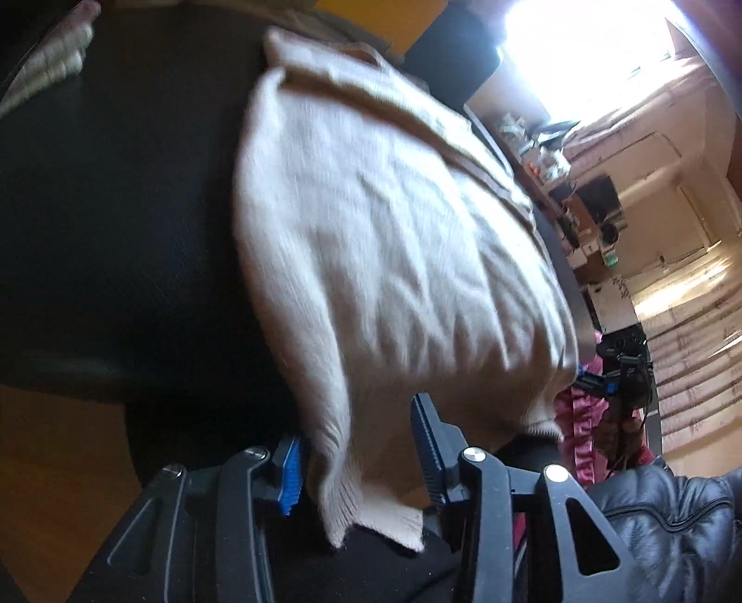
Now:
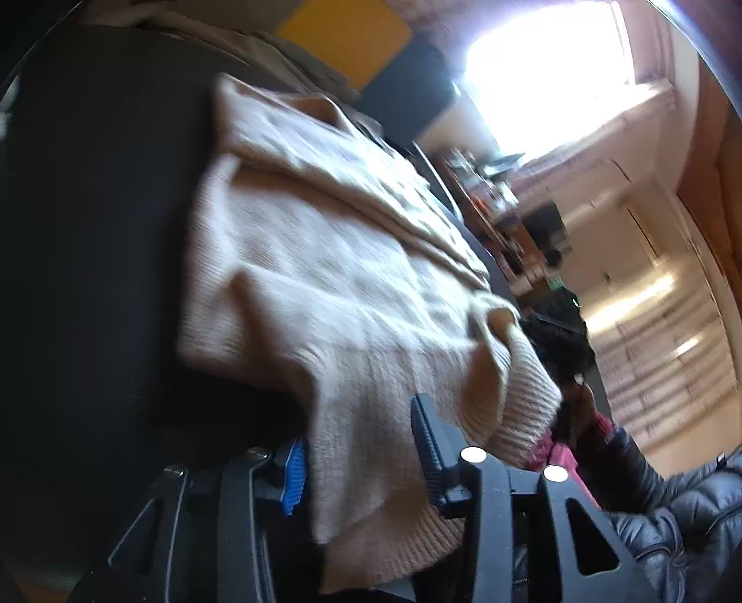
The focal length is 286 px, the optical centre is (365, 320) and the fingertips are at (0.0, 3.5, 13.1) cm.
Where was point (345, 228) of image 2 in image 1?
[384, 134]
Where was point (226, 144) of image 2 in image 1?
[275, 63]
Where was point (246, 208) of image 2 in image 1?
[293, 106]
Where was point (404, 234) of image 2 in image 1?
[443, 148]
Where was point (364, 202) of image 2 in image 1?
[401, 115]
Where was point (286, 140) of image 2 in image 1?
[327, 62]
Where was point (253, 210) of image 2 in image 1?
[299, 108]
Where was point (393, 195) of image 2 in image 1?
[430, 115]
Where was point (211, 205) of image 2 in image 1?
[263, 100]
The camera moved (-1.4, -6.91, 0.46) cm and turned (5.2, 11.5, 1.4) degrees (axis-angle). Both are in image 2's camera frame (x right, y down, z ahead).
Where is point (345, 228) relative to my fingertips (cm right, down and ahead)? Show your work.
Match in image 1: (384, 134)
Lens distortion: too large to triangulate
Depth ≈ 20.6 cm
Right of the camera ≈ -1.5 cm
Down from the camera ≈ -6.9 cm
Offset = (right, down, depth) - fingertips = (-1.5, -6.9, 20.6) - (0.0, 3.5, 13.1) = (-1.5, -10.4, 7.5) cm
Between the fingers? no
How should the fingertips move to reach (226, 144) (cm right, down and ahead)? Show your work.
Match in image 1: (275, 63)
Lens distortion: too large to triangulate
Depth ≈ 14.0 cm
Right of the camera ≈ -8.8 cm
Down from the camera ≈ -11.2 cm
Offset = (right, down, depth) - fingertips = (-8.8, -11.2, 14.0) - (0.0, 3.5, 13.1) = (-8.8, -14.7, 0.9) cm
Between the fingers? no
